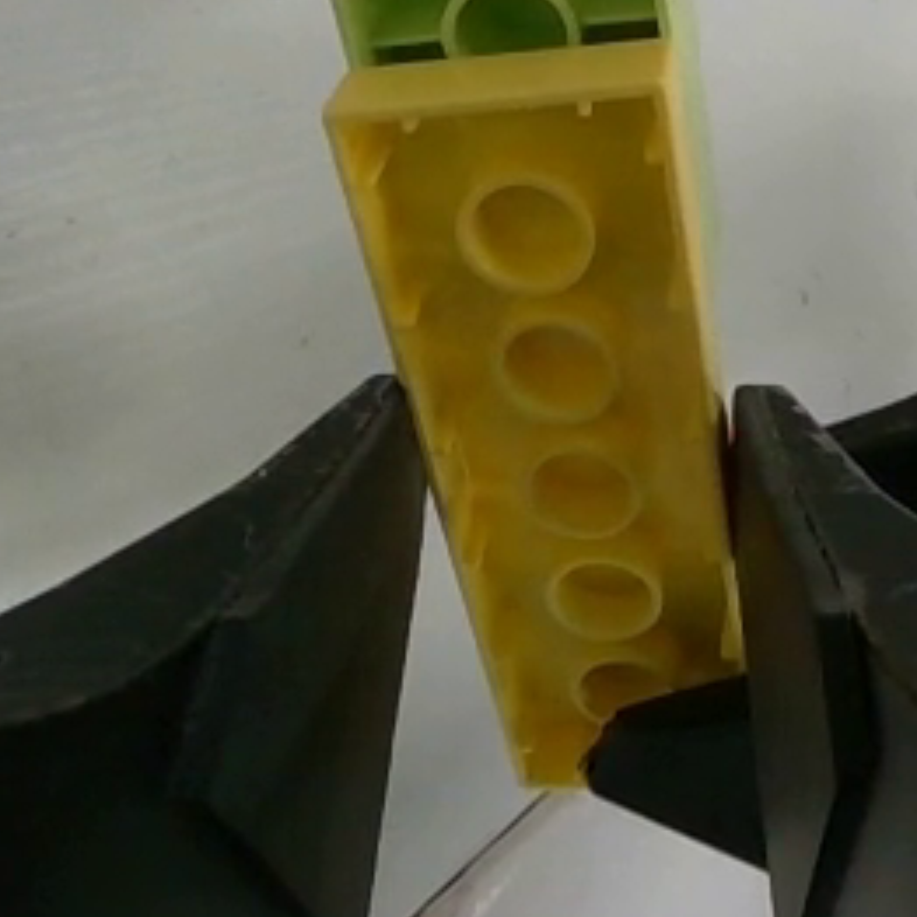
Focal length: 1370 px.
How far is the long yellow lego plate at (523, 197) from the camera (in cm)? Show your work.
True size ≈ 3.0 cm
Edge pixels: (421, 432), (716, 392)
Apparent size = sqrt((716 - 421)^2 + (432 - 392)^2) = 298 px
Distance = focal length * true size / apparent size = 1370 * 3.0 / 298 = 13.8 cm
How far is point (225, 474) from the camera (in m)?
0.230
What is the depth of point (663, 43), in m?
0.125
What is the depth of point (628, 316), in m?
0.132
